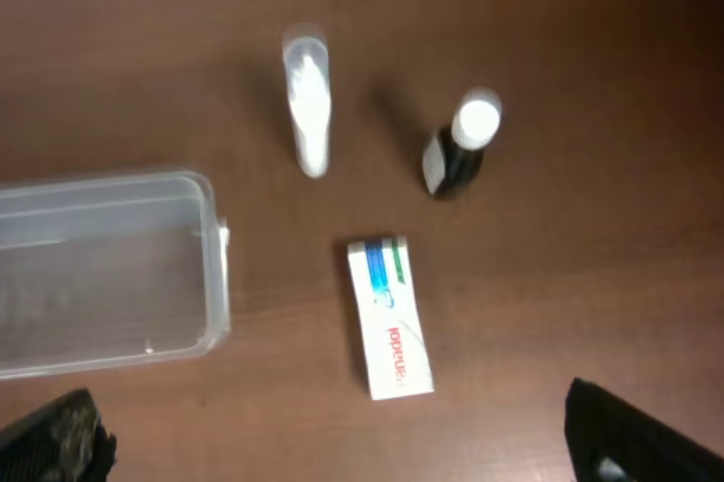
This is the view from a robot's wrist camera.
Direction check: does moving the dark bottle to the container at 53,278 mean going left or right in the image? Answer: left
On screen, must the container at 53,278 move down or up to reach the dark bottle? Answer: up
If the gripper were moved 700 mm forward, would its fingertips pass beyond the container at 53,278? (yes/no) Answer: yes
